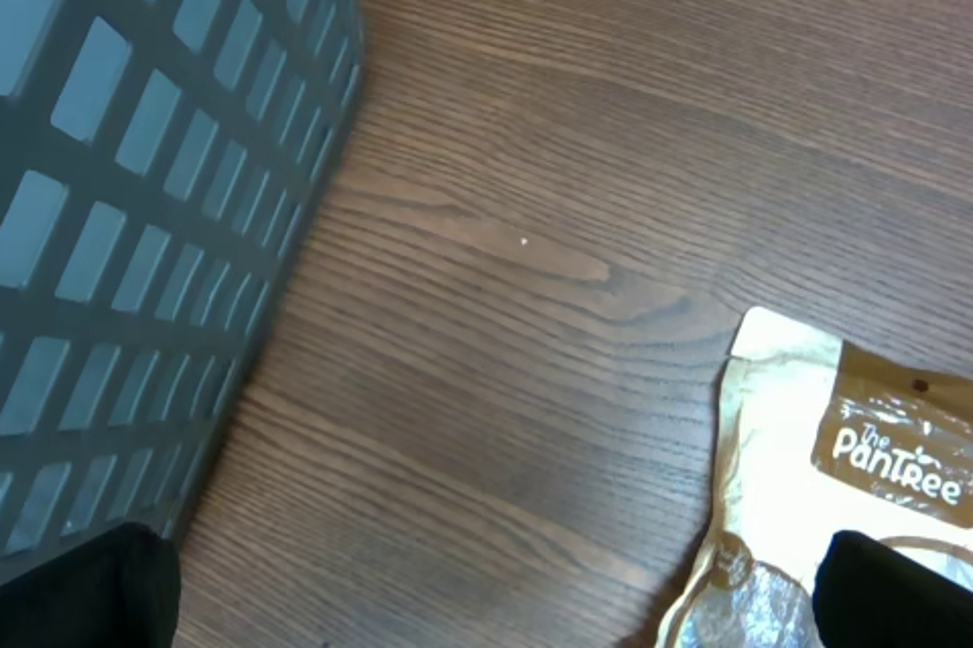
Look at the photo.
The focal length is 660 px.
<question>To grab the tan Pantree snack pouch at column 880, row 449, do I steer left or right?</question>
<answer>Pretty sure it's right.</answer>
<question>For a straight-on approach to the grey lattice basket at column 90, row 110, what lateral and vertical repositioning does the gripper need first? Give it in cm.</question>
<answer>Needs 8.9 centimeters left and 5.2 centimeters up to point at the grey lattice basket at column 90, row 110.</answer>
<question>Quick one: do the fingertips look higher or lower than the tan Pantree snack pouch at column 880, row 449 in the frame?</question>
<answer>In the frame, the fingertips appear lower than the tan Pantree snack pouch at column 880, row 449.</answer>
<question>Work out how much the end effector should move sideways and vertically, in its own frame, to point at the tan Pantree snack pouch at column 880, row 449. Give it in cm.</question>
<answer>Aligning the claw with the tan Pantree snack pouch at column 880, row 449 in the gripper's frame takes 16.6 centimeters right and 9.2 centimeters down.</answer>
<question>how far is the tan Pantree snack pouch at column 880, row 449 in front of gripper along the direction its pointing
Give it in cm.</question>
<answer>15.4 centimeters forward.</answer>
